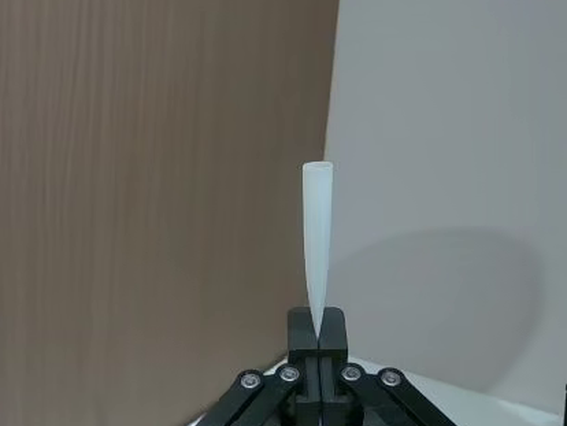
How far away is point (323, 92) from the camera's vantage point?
80.3 cm

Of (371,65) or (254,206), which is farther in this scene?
(371,65)

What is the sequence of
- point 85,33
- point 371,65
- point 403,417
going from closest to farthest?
point 403,417 < point 85,33 < point 371,65

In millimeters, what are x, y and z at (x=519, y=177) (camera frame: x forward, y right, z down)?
(714, 317, -48)

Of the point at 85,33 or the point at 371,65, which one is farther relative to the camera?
the point at 371,65

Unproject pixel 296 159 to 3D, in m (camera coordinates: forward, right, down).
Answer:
(0.765, 0.019, -0.076)

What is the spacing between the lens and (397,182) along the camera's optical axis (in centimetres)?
79.1

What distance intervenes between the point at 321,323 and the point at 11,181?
302mm

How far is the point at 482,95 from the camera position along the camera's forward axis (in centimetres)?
71.9

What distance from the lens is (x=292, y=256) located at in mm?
806

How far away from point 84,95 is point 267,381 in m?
0.34

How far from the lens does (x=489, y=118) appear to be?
0.72m

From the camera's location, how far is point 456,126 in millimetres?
741

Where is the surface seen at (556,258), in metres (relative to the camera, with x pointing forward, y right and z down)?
(0.708, 0.364, 0.060)

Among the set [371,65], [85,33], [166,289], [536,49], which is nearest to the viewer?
[85,33]

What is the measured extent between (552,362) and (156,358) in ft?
1.75

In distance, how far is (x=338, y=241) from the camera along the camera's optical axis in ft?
2.79

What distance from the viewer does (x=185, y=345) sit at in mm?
604

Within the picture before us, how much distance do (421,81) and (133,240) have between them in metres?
0.47

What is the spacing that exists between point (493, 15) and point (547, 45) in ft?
0.26

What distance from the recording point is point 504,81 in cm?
70.4

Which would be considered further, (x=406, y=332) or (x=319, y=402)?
(x=406, y=332)

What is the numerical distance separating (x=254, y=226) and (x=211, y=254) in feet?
0.30
